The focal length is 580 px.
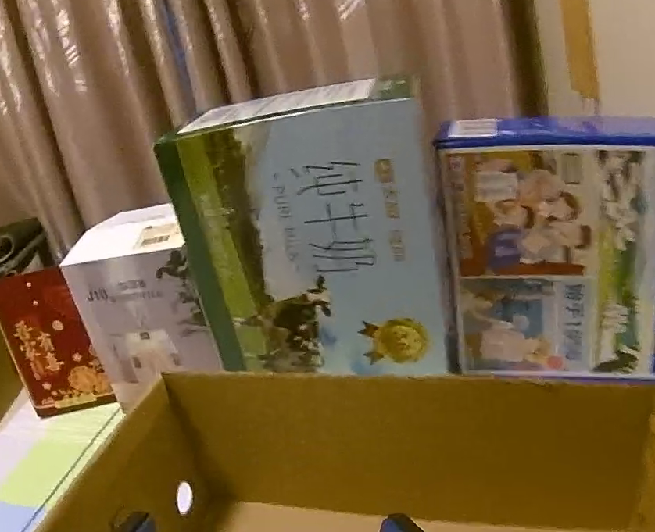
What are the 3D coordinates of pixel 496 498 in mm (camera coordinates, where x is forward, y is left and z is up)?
(355, -116, -149)

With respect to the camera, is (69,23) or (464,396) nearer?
(464,396)

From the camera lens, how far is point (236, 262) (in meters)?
0.471

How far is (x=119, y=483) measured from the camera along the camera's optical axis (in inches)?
13.01

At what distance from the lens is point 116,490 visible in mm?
327

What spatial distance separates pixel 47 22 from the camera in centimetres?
130.7

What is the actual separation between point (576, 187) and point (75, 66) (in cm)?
132.6

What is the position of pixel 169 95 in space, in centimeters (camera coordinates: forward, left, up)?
(132.7, 36.4, 41.9)

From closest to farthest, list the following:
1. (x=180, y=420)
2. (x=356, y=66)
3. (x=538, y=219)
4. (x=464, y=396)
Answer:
1. (x=464, y=396)
2. (x=180, y=420)
3. (x=538, y=219)
4. (x=356, y=66)

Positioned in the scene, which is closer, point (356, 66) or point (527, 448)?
point (527, 448)

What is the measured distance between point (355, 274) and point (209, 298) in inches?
5.00

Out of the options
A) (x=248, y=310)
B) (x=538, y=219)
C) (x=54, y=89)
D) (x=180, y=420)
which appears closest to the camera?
(x=180, y=420)

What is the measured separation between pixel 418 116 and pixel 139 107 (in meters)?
1.152

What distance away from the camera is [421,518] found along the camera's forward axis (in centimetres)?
38.4

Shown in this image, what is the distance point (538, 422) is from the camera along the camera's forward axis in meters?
0.318

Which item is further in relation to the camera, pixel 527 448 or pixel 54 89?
pixel 54 89

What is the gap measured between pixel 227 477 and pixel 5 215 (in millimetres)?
1567

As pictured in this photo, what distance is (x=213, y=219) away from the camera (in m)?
0.456

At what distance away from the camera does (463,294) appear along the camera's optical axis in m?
0.494

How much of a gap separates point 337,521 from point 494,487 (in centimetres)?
12.1

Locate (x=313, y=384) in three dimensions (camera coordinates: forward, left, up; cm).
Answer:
(35.5, 0.9, -7.3)

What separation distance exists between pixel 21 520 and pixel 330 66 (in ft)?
3.704

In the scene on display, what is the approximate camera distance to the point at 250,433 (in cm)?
38.9
